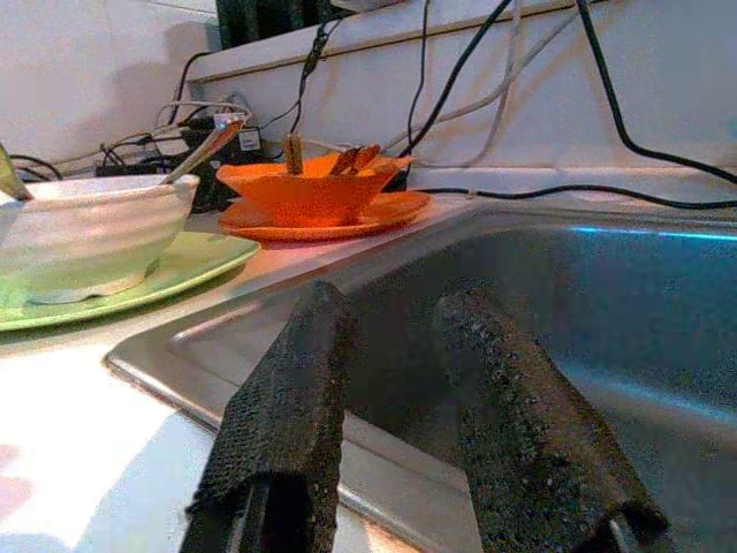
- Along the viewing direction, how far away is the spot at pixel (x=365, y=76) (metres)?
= 0.625
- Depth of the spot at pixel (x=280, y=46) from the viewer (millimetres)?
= 700
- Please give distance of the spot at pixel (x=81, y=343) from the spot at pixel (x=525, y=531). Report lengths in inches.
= 9.7
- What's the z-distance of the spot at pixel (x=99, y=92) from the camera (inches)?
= 30.3
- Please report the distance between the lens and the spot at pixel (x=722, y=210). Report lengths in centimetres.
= 41.5
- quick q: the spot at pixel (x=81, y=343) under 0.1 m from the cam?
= No
